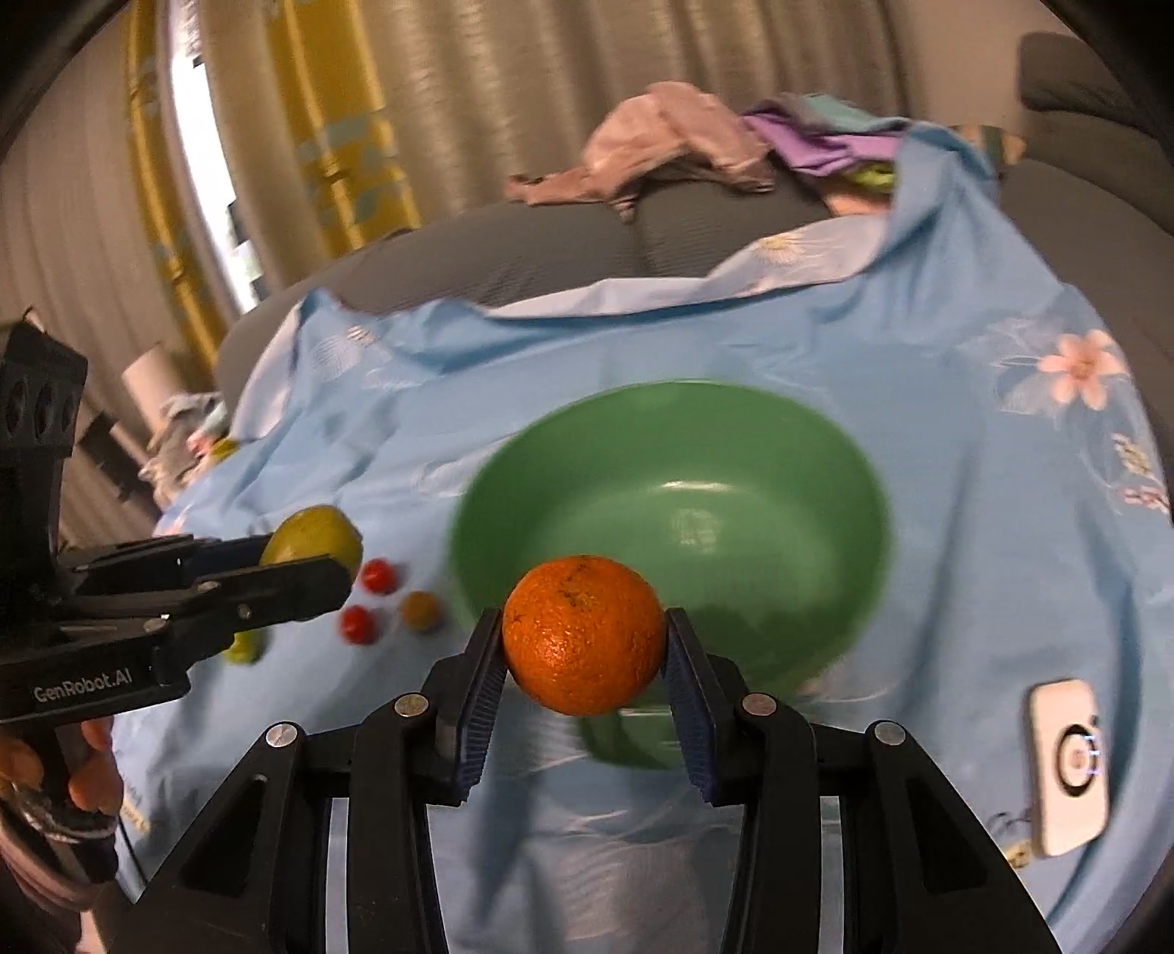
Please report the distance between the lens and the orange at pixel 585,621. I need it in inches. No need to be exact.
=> 4in.
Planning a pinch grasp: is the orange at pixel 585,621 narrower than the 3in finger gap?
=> Yes.
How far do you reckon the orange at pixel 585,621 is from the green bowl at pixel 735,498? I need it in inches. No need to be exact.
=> My estimate is 8in.
